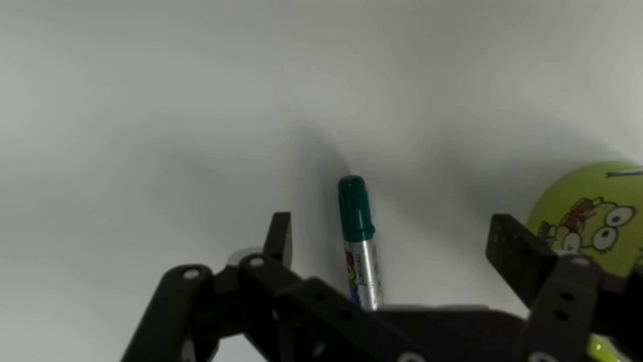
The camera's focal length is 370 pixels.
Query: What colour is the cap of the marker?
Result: Dark green
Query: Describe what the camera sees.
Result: A marker lies on a plain pale surface, partly hidden by a black gripper along the bottom of the view. At the right edge is a rounded yellow-green object with cartoon faces printed on it, also partly covered by the gripper.
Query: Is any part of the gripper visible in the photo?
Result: Yes, its black jaws show along the bottom of the photo.
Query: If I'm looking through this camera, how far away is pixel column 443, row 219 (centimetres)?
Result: 20.7 cm
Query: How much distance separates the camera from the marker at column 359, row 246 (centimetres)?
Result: 19.7 cm
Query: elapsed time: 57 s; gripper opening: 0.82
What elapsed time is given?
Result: The elapsed time given is 57 s.
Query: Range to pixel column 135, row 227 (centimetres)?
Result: 21.5 cm
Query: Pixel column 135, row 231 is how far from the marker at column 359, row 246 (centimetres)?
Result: 13.0 cm
